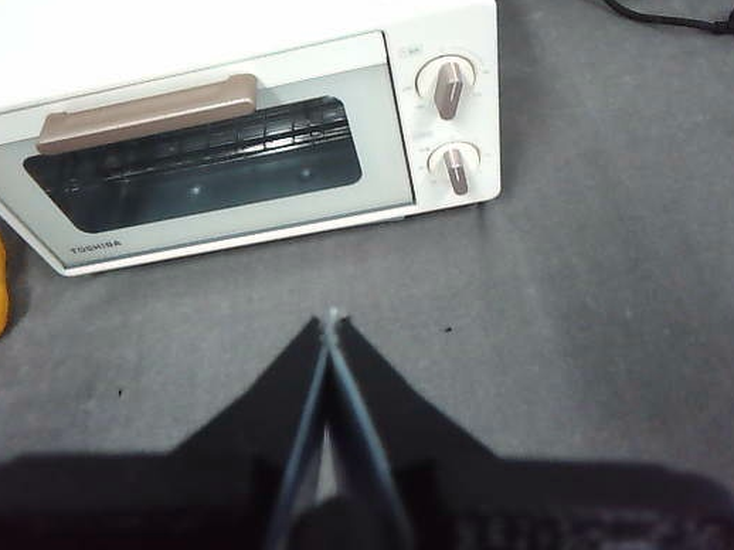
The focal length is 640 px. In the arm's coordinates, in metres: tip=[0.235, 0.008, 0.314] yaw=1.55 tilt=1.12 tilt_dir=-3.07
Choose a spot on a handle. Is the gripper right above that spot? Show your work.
Handle: at (224, 99)
Going straight down, the gripper lands: below the image
Offset right in the image ≈ -0.083 m
Offset up in the image ≈ 0.220 m
Image right, in the arm's axes = (cos(yaw), sin(yaw)) = (cos(1.55), sin(1.55)) = (0.021, 1.000)
Image up, in the arm's axes = (-sin(yaw), cos(yaw)) = (-1.000, 0.021)
Move = offset right × image right + offset up × image up = -0.083 × (0.021, 1.000) + 0.220 × (-1.000, 0.021) = (-0.222, -0.078) m
New position = tip + move = (0.235, 0.008) + (-0.222, -0.078) = (0.013, -0.070) m
Distance to move = √((-0.222)² + (-0.078)²) = 0.235 m
Lined up (within 0.02 m)? 0.235 ≥ 0.02, so no
